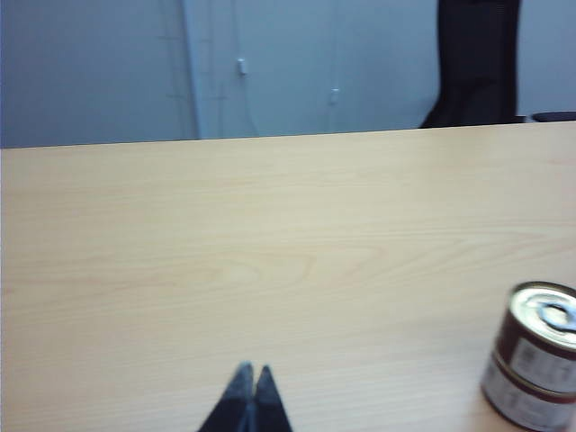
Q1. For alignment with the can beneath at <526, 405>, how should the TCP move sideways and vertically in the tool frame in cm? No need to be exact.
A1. 14 cm to the right; 13 cm down

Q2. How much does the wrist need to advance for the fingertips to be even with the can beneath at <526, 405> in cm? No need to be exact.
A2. 9 cm

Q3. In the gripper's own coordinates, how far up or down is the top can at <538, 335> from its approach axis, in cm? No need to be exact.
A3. 9 cm down

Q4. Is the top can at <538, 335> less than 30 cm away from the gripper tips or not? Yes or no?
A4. Yes

